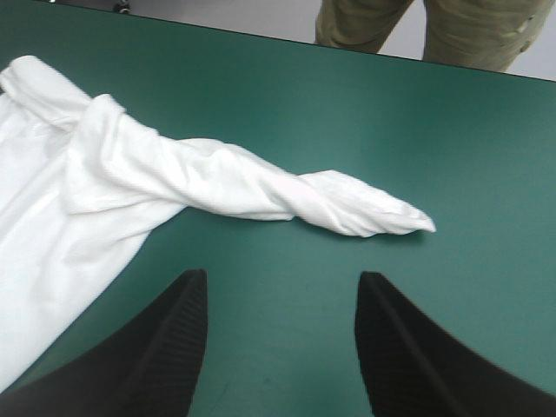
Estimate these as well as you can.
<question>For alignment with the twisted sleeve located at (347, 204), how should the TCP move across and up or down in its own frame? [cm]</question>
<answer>right by 6.8 and down by 9.3</answer>
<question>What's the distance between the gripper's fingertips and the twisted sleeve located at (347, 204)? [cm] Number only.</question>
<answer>31.2</answer>
